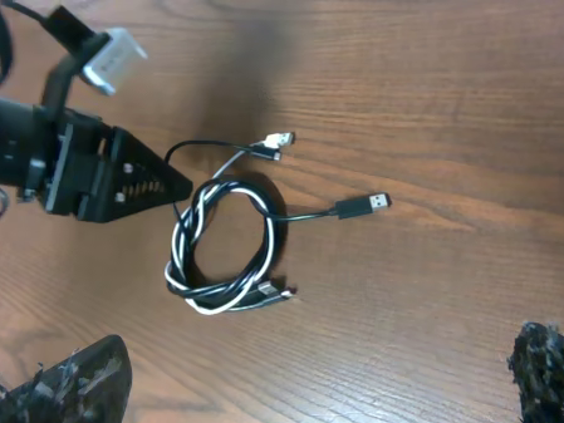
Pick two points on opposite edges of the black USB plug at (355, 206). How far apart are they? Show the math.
Actual size: about 4.5 cm
Opposite edges: (336, 211), (390, 200)
Size in pixels = sqrt((390 - 336)^2 + (211 - 200)^2) = 55 px
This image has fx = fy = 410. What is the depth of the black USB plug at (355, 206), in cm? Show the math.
Depth = focal length * actual size / size in pixels = 410 * 4.5 / 55 = 33.5 cm
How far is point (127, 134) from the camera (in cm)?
27.4
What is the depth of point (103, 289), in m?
0.43
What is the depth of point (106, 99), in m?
0.53
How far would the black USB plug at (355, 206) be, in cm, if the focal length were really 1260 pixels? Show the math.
Depth = focal length * actual size / size in pixels = 1260 * 4.5 / 55 = 103.1 cm
